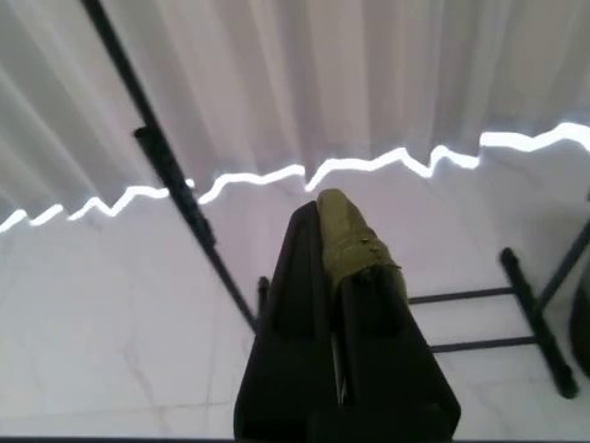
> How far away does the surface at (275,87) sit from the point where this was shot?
approximately 128.2cm
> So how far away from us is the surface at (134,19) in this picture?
approximately 110.0cm
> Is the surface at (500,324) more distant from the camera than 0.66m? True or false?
true
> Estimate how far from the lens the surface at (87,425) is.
approximately 104.6cm
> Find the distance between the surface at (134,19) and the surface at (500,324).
approximately 129.4cm
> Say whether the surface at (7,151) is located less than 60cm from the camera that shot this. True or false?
false
